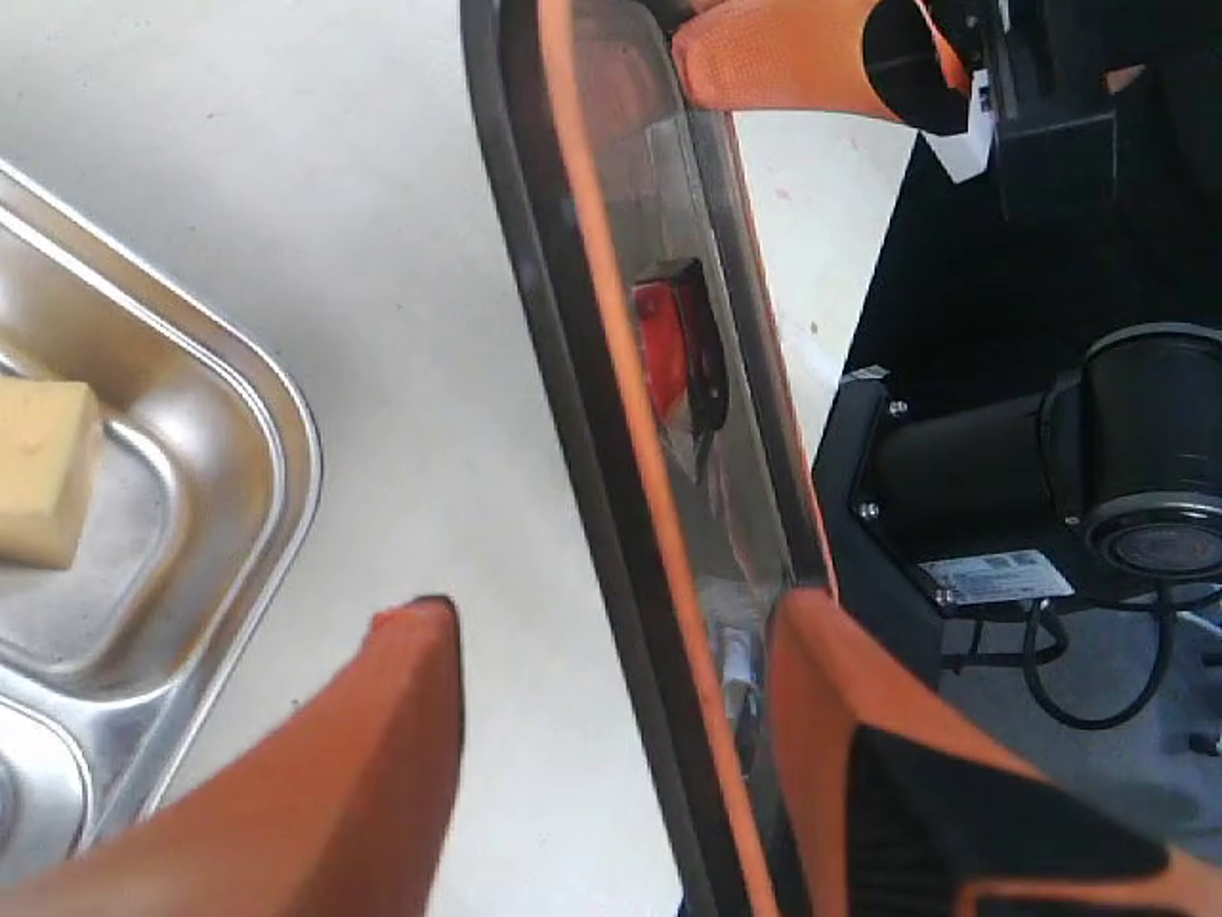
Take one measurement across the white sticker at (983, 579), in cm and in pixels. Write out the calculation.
Physical size ≈ 6.2 cm
Edges: (934, 584), (1059, 572)
Apparent size = √((1059 - 934)² + (584 - 572)²) = 126 px
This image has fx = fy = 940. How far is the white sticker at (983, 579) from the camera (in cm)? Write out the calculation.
Depth = focal length × physical size / apparent size = 940 × 6.2 / 126 = 46.3 cm
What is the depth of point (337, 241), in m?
0.33
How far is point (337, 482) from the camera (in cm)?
30.0
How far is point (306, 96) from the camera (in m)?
0.33
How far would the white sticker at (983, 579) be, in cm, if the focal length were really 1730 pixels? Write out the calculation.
Depth = focal length × physical size / apparent size = 1730 × 6.2 / 126 = 85.1 cm
